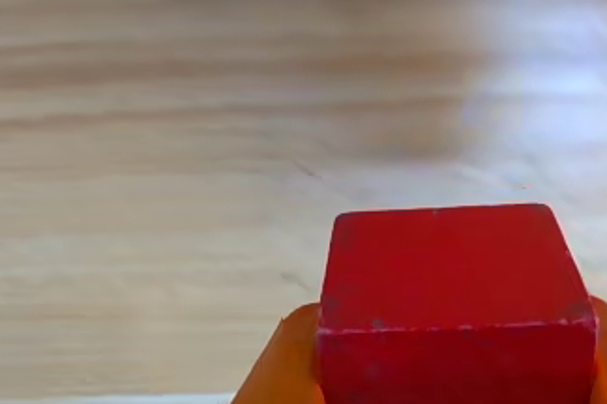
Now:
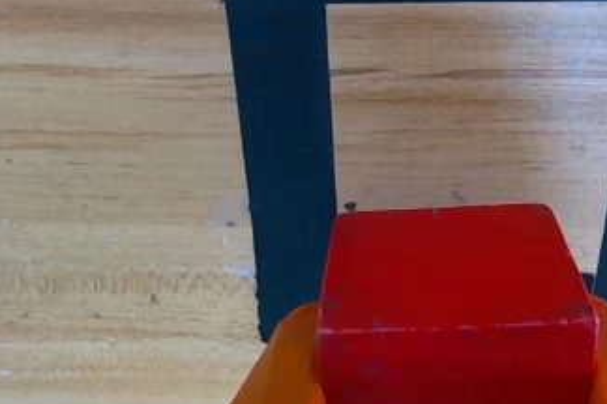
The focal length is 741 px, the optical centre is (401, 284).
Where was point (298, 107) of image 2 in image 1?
out of view
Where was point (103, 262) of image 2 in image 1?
hidden
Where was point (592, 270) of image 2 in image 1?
out of view
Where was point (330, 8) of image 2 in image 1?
out of view
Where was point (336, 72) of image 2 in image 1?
out of view
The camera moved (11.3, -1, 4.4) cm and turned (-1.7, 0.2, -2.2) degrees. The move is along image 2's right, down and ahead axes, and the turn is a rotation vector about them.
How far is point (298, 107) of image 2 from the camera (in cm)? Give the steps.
Same point in image 1: out of view, so can't triangulate
Depth: about 15.6 cm
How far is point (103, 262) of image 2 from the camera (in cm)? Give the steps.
Same point in image 1: hidden, so can't triangulate
Depth: about 17.7 cm
